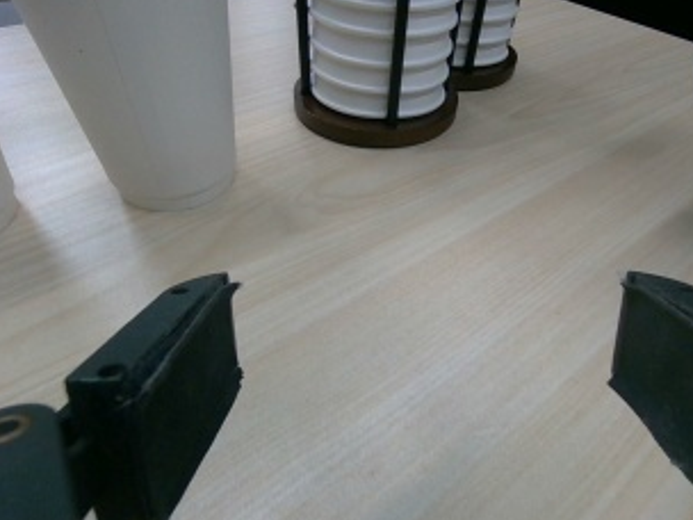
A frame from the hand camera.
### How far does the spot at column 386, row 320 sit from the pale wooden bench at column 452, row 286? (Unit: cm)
Approx. 3.5 centimeters.

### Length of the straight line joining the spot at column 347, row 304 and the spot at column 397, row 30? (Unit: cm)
Approx. 14.5 centimeters.

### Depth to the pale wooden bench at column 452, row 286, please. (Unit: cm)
Approx. 21.1 centimeters.

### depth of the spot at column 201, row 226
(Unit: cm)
Approx. 23.8 centimeters.

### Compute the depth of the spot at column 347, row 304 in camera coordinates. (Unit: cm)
Approx. 20.4 centimeters.

